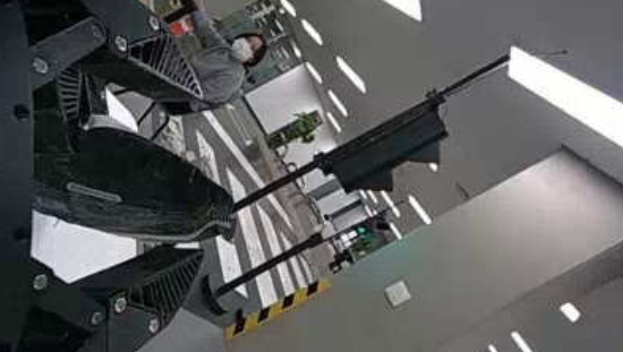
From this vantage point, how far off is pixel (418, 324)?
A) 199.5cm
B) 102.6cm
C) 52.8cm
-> A) 199.5cm
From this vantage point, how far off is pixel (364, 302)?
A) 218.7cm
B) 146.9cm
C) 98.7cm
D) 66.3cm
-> A) 218.7cm
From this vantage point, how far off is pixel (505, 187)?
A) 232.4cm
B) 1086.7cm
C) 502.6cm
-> A) 232.4cm
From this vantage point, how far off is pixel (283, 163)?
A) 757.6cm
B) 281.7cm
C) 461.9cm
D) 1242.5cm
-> A) 757.6cm
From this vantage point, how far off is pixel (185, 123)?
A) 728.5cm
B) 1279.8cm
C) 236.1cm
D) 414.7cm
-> D) 414.7cm
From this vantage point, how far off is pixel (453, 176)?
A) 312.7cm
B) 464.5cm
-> B) 464.5cm
